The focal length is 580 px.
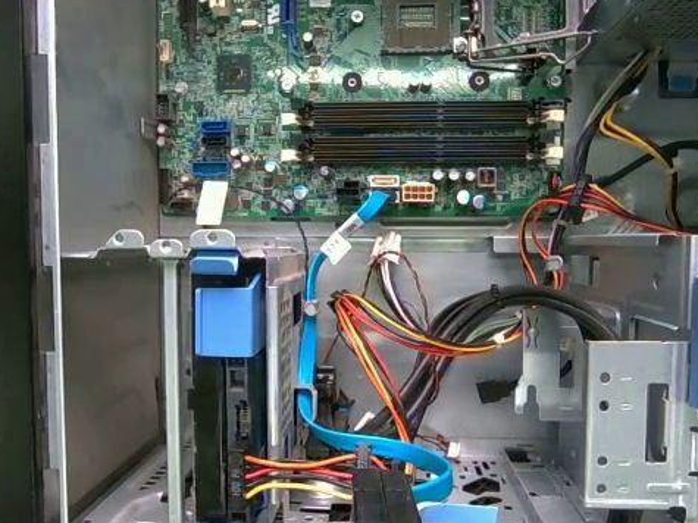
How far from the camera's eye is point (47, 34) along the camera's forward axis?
208mm

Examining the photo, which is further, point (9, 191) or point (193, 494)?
point (193, 494)

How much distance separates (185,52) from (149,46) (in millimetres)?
22

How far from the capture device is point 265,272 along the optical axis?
0.231 meters

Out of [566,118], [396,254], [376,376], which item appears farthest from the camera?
[566,118]

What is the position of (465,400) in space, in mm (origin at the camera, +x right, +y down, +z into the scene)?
(74, 88, 368)

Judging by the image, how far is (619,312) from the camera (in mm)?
262

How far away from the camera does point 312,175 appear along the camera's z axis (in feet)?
1.157

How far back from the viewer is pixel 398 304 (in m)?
0.332

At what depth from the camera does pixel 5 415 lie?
0.679 ft

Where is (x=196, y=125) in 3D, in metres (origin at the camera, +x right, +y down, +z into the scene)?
(-0.094, -0.083, 0.357)

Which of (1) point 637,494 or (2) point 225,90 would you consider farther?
(2) point 225,90

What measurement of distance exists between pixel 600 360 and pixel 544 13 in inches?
8.94

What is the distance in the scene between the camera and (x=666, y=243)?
21.6cm

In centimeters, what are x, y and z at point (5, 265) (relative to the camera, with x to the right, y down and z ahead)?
(-12.3, 0.1, 20.6)

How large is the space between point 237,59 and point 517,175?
0.182m

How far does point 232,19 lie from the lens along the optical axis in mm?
353

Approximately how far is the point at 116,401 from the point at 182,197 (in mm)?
126

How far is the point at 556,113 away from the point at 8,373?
0.293 metres

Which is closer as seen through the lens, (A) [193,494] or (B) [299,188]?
(A) [193,494]

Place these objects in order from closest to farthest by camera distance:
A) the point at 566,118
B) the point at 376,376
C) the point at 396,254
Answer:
1. the point at 376,376
2. the point at 396,254
3. the point at 566,118

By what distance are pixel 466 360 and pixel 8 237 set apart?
26.4 cm

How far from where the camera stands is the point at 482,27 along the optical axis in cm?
33.7
